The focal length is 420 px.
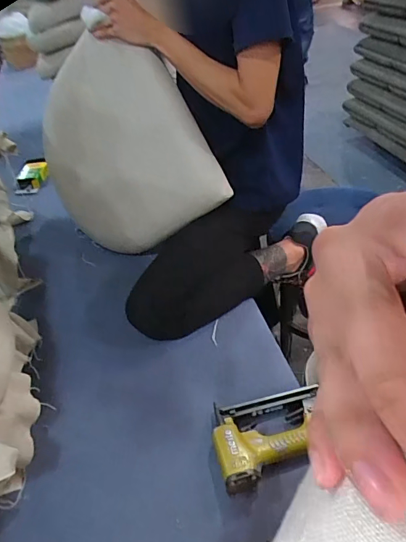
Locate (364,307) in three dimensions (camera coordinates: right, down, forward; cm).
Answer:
(5.2, 1.2, 13.5)

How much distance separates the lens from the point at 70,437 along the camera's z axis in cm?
70.1

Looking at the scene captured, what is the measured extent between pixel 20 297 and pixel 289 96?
2.434 feet

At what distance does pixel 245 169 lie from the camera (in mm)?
902

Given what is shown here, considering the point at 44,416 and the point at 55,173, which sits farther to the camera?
the point at 55,173

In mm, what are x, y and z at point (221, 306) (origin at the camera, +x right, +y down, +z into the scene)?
(40, 77, 906)

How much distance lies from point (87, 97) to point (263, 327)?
0.606m

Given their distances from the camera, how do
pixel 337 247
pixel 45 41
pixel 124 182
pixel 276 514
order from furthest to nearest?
pixel 45 41, pixel 124 182, pixel 276 514, pixel 337 247

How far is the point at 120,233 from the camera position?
1037 millimetres

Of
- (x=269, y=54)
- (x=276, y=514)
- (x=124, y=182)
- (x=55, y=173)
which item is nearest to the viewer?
(x=276, y=514)

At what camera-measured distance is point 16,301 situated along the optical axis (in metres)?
0.975

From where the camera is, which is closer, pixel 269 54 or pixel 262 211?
pixel 269 54

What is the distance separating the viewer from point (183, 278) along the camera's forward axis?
88.5 centimetres

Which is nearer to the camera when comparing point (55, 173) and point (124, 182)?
point (124, 182)

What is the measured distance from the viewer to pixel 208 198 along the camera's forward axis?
0.858 meters

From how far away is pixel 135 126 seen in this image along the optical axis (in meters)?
0.827

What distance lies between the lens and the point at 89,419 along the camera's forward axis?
2.369 ft

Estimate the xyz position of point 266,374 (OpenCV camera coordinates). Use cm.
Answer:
(11.4, 18.7, 76.6)

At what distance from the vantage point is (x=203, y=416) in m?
0.698

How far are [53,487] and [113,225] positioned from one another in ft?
1.942

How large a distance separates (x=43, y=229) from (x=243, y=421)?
2.684 ft

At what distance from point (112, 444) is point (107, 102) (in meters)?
0.643

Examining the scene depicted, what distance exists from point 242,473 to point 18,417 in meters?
0.329
